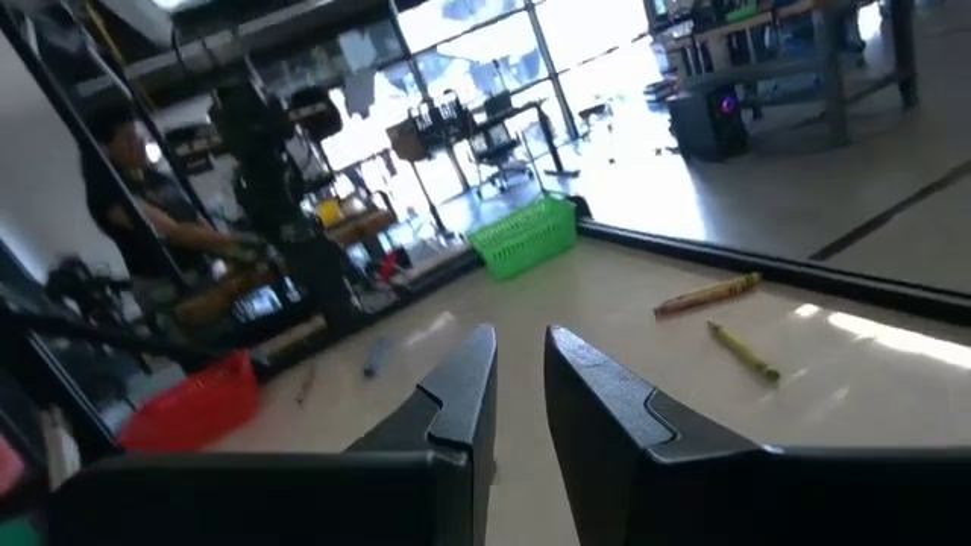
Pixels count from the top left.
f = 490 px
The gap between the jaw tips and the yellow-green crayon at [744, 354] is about 316 mm.
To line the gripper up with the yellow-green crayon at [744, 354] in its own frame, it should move 183 mm to the right and 129 mm down.
